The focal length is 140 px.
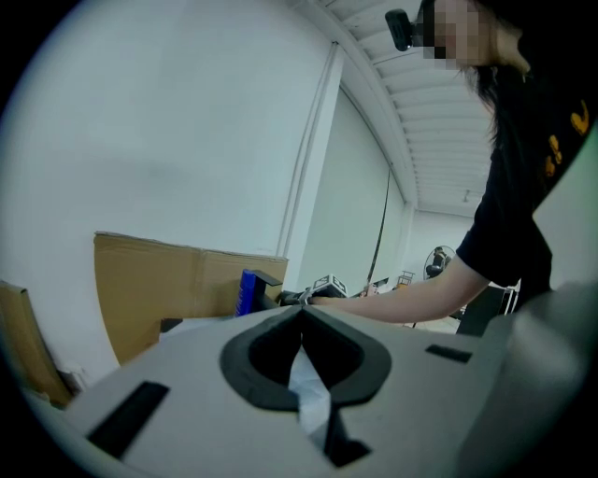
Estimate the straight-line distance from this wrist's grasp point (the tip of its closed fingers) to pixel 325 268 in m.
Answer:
1.049

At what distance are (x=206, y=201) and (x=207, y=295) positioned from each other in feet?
0.890

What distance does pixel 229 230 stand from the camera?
40.8cm

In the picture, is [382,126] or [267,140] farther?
[382,126]

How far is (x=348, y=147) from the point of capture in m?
1.088

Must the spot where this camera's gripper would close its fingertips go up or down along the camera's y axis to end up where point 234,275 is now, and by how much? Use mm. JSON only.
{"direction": "down", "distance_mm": 65}

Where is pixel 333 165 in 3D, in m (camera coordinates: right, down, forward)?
(0.247, -0.547, 0.985)

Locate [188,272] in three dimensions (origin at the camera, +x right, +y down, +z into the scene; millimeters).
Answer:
(-299, 92, 313)

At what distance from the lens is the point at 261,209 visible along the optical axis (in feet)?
1.546

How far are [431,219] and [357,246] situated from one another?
3.450 meters

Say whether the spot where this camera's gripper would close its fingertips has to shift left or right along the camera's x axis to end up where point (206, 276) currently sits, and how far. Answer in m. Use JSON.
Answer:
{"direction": "left", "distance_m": 0.274}

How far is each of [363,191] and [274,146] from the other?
1199mm

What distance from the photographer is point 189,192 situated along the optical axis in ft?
1.028

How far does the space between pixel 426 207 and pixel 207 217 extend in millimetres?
4794

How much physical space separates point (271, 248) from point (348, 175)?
1.003m

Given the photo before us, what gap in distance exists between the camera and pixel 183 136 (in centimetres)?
26.6

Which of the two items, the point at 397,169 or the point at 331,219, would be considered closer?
the point at 331,219

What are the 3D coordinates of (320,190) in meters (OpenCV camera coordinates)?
(0.141, -0.323, 0.937)

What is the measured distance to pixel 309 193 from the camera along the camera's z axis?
0.572m

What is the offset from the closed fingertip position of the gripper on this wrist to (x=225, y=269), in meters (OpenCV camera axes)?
(-0.230, 0.041, 0.276)

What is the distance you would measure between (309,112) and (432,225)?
4.356 meters

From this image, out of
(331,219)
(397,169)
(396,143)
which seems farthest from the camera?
(397,169)

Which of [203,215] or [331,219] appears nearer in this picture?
[203,215]

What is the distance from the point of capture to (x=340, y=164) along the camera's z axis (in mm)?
1047

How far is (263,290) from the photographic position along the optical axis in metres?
0.369

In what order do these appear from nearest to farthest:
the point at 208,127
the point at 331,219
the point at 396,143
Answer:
the point at 208,127
the point at 331,219
the point at 396,143

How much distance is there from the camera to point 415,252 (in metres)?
3.152
